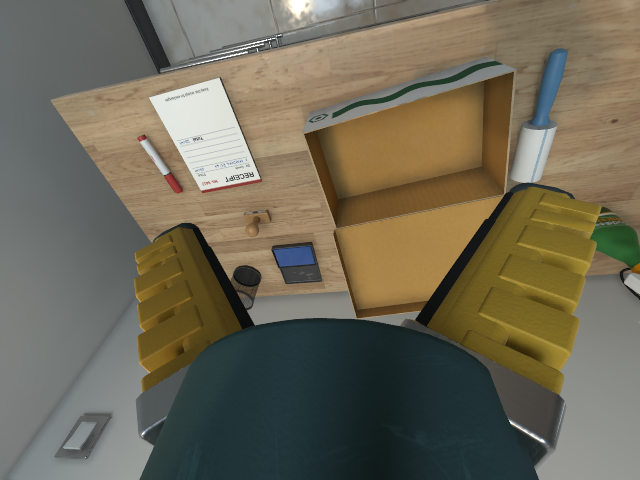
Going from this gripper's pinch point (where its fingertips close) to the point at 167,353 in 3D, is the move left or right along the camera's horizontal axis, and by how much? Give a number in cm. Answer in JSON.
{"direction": "left", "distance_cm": 4.6}

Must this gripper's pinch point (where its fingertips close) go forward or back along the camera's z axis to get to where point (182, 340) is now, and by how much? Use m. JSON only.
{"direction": "back", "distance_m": 0.047}

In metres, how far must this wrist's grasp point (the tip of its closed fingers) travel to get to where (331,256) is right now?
0.661

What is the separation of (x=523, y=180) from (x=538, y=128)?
96 mm

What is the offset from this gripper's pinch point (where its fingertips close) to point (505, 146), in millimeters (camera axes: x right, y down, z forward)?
(283, -146, 340)

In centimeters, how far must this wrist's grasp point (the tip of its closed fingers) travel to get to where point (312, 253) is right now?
64.2

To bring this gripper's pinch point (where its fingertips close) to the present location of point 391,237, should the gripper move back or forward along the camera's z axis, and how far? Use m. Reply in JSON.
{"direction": "forward", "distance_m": 0.447}

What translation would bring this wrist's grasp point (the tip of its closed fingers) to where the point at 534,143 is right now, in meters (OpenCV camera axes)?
(0.363, -0.166, 0.386)

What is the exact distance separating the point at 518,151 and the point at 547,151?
0.043 metres

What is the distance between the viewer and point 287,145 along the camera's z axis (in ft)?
1.942

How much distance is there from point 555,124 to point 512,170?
9.6cm

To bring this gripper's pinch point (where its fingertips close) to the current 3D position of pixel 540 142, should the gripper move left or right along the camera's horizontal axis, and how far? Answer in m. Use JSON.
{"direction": "right", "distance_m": 0.370}

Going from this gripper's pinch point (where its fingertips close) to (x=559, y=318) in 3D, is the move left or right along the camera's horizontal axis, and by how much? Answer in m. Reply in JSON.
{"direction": "right", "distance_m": 0.037}

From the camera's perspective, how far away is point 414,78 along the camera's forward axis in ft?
1.637

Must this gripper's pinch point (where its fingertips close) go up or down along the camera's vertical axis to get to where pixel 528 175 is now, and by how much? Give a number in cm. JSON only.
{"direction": "up", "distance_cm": 11.8}

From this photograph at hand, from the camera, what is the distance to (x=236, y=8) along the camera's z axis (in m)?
1.184

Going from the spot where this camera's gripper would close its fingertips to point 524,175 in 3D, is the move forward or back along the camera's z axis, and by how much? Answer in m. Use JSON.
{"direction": "forward", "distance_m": 0.425}

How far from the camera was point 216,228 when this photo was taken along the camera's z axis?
0.746 m

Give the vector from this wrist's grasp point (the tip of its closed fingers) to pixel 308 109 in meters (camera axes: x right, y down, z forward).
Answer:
(-0.031, -0.243, 0.427)

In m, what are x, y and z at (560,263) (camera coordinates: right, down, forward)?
(0.058, 0.006, 0.070)
